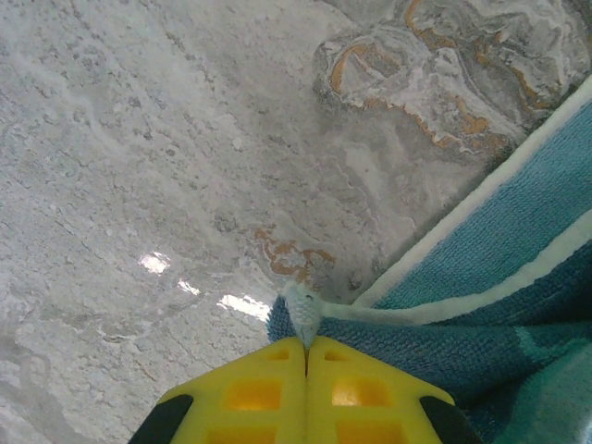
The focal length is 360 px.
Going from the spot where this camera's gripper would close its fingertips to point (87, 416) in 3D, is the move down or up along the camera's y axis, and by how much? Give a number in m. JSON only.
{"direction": "down", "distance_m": 0.039}

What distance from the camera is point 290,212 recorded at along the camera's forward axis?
117 millimetres

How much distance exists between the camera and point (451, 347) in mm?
103

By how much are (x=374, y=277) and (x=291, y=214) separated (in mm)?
35

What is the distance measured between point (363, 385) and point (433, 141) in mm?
76

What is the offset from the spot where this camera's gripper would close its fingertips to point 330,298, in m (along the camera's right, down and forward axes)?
(0.009, -0.009, 0.032)

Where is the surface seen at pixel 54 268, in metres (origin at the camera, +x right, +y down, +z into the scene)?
(-0.083, 0.016, 0.121)

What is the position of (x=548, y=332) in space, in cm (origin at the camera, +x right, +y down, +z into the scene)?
(7.3, 3.2, 10.6)

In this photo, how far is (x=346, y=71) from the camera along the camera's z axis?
0.107m

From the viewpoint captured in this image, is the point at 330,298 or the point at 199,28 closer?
the point at 199,28

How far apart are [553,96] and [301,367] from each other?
108 millimetres

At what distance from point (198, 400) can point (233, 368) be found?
1.2 centimetres

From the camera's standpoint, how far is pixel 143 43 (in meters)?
0.104

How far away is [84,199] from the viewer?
4.54 inches

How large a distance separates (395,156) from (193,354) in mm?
98

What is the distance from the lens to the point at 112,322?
12.7cm

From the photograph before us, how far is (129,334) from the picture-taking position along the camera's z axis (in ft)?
0.420

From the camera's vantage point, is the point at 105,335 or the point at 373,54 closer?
the point at 373,54

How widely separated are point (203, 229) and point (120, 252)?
0.096 ft

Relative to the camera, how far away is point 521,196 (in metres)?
0.112

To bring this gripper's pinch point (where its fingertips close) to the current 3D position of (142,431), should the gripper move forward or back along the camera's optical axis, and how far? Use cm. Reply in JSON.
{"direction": "back", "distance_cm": 3.9}

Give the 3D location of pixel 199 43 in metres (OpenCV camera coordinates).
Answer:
(-0.029, -0.052, 0.104)

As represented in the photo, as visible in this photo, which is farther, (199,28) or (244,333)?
(244,333)

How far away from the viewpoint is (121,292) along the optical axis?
124 mm

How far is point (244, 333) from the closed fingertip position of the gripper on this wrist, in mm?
41
